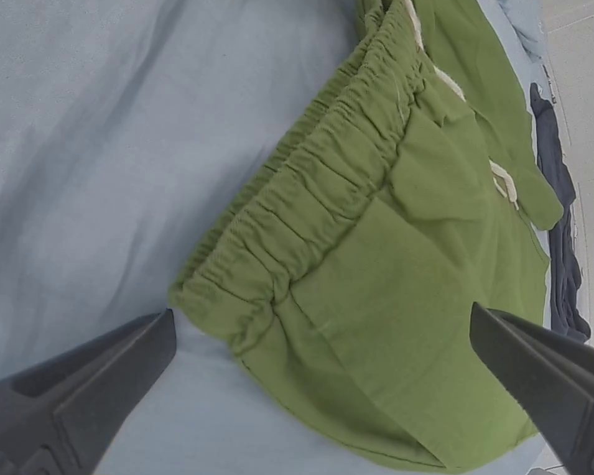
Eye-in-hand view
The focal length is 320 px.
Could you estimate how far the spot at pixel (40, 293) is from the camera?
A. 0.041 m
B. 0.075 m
B
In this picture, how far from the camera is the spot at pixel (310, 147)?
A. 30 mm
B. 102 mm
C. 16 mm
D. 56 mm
B
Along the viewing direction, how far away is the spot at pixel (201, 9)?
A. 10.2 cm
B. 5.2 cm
A
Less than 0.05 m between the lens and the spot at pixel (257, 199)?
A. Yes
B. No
B
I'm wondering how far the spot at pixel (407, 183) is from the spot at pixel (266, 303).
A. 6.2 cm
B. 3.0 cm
A
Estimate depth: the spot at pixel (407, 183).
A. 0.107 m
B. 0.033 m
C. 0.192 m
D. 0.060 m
A
